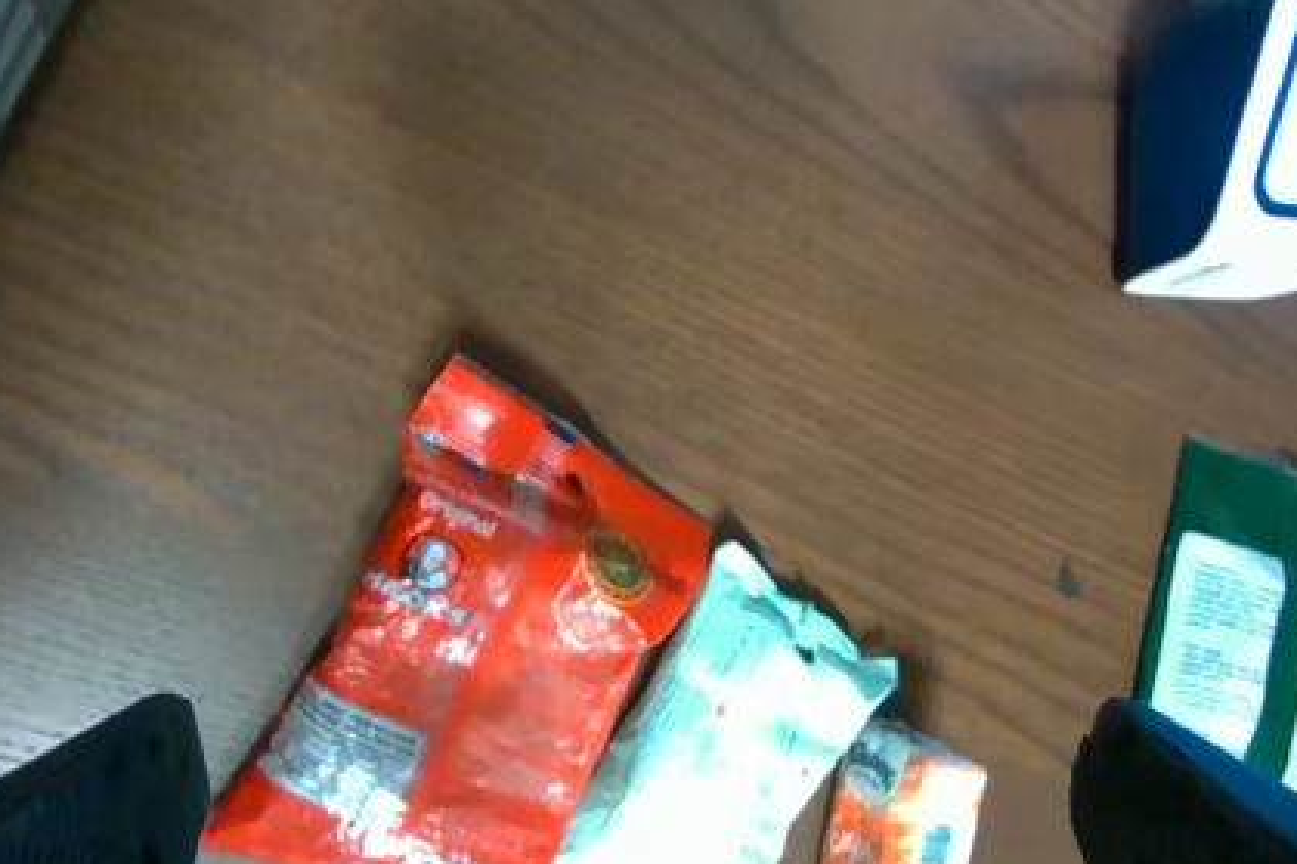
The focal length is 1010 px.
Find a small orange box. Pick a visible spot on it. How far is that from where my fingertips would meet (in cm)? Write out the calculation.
Where the fingertips would meet: pixel (621, 754), depth ≈ 9.5 cm
Small orange box: pixel (911, 785), depth ≈ 33.5 cm
Forward = object depth - fingertip depth = 33.5 - 9.5 = 24.0 cm
Right of the fingertips ≈ 9.4 cm
Down from the fingertips ≈ 9.5 cm
Total distance = √(forward² + right² + down²) = √(24.0² + 9.4² + 9.5²) = 27.5 cm
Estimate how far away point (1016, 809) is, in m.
0.404
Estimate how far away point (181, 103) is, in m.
0.311
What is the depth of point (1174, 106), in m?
0.387
